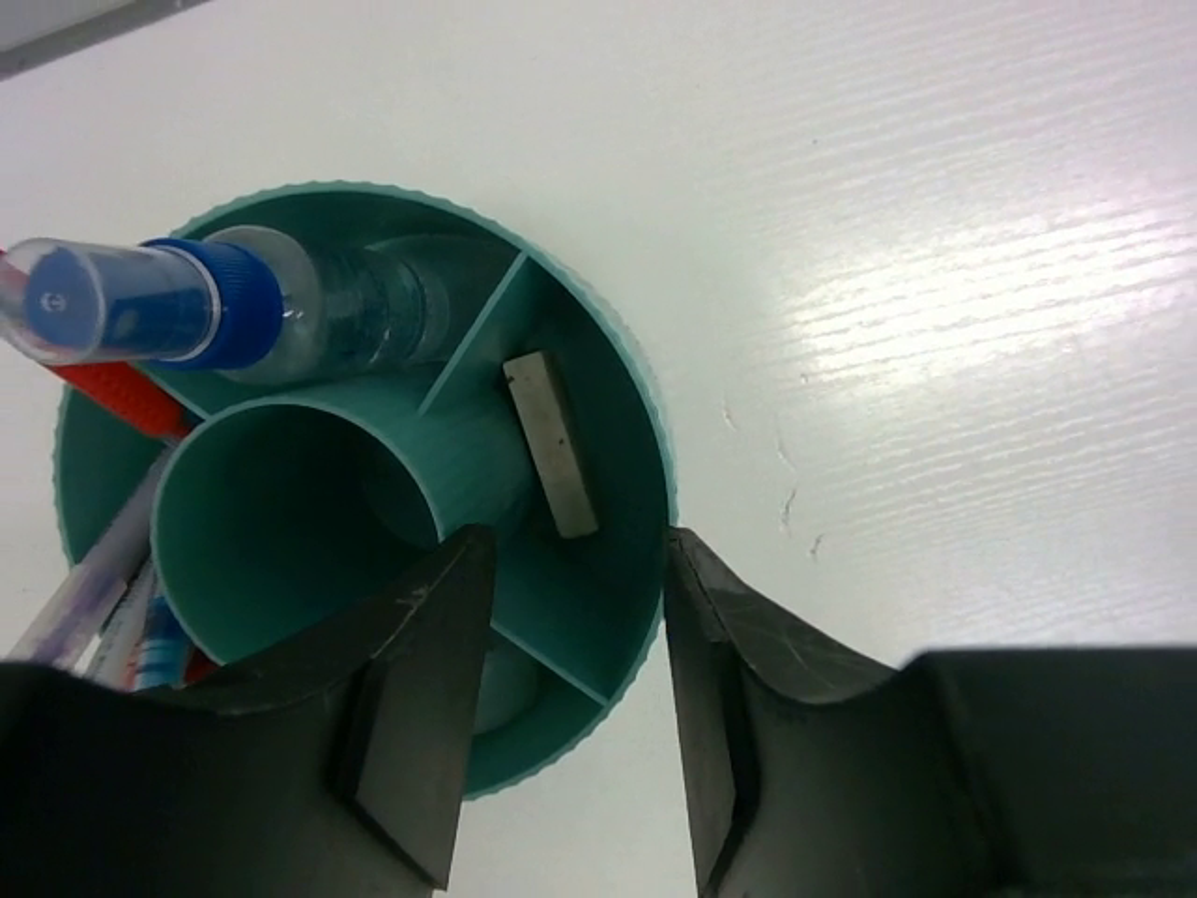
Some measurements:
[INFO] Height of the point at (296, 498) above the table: 2.7 in
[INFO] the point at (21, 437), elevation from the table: 0.0 in
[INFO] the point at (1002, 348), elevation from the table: 0.0 in
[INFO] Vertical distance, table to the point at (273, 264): 4.6 in
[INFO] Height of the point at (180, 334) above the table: 5.6 in
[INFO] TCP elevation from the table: 4.4 in
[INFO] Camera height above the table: 10.0 in
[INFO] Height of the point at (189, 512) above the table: 4.5 in
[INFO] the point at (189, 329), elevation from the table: 5.6 in
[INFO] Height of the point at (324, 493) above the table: 2.1 in
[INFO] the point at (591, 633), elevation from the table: 3.0 in
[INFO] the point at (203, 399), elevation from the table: 4.1 in
